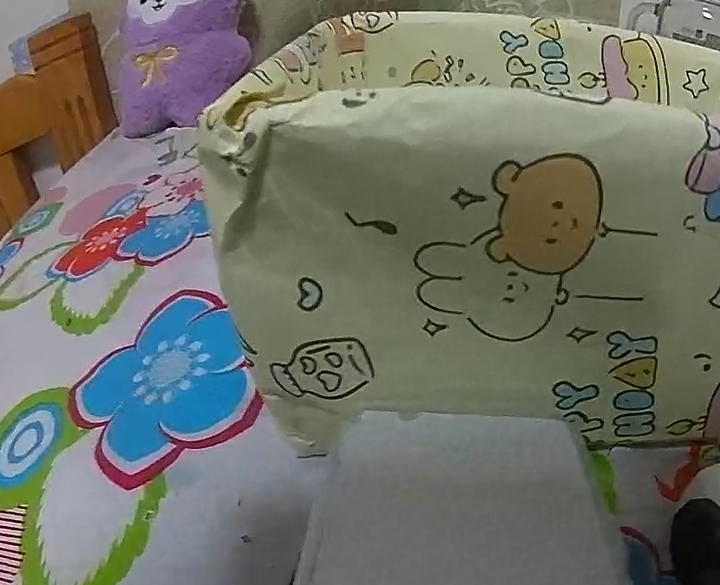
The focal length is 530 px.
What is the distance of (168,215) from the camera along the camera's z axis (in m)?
0.301

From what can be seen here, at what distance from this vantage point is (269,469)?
14.5 centimetres

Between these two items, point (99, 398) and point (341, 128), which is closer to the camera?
point (341, 128)

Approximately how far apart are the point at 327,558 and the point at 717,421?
0.113m

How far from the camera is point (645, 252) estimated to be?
0.089 metres

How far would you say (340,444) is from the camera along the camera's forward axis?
11.2 centimetres

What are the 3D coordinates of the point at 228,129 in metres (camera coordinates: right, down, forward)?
(-0.022, -0.028, 0.083)

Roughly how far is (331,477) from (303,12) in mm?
527

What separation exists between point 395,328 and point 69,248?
10.64 inches

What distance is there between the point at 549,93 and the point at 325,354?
70mm

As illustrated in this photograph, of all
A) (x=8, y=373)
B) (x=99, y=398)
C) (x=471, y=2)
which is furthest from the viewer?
(x=471, y=2)

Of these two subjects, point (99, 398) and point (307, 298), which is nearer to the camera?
point (307, 298)

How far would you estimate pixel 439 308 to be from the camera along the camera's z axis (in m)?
0.104

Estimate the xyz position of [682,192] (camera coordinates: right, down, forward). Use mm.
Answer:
(55, -21, 80)

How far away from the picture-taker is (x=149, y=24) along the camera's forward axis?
0.416 m

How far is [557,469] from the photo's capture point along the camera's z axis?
3.75 inches

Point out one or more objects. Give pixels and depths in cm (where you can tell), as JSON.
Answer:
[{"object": "pale green box", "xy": [581, 256], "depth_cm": 9.1}, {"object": "frosted clear plastic case", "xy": [466, 582]}, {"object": "green-lidded jar", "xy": [699, 1]}, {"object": "purple plush toy", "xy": [179, 26], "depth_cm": 41.7}]

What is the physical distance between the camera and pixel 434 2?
0.397 metres
